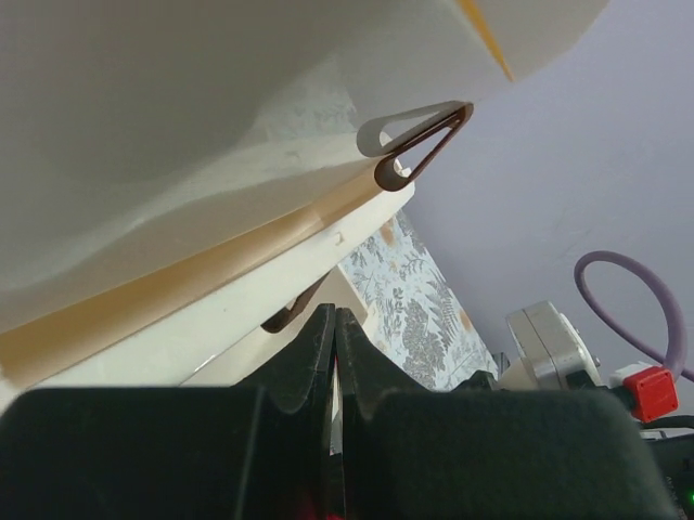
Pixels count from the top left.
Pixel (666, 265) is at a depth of 650mm.
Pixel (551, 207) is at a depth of 664mm.
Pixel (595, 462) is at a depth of 30mm.
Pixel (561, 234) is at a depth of 677mm.
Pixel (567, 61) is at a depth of 578mm.
